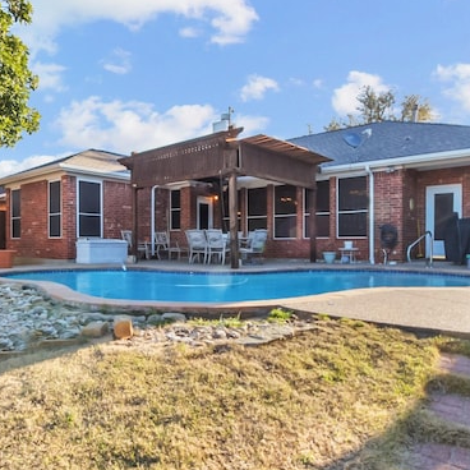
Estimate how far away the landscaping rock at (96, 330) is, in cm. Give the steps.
Edge pixels: (81, 329), (108, 329)
Actual size ≈ 22.0 cm
Size in pixels = 108 - 81 = 27 px
Focal length ≈ 400 px
Depth = focal length × actual size / size in pixels = 400 × 22.0 / 27 = 325.9 cm
